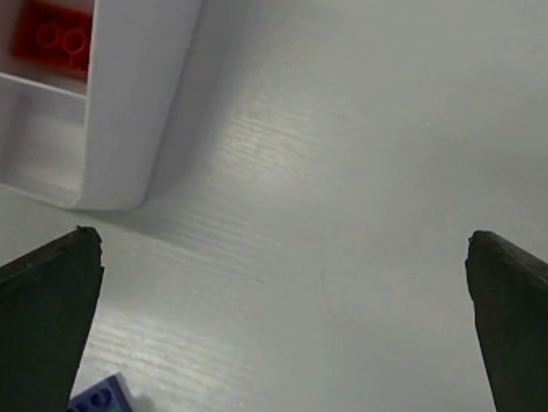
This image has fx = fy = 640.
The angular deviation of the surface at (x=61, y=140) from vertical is 89°.
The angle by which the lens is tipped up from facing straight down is 11°.
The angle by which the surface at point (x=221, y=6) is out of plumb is 90°.
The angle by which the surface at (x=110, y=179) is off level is 88°.
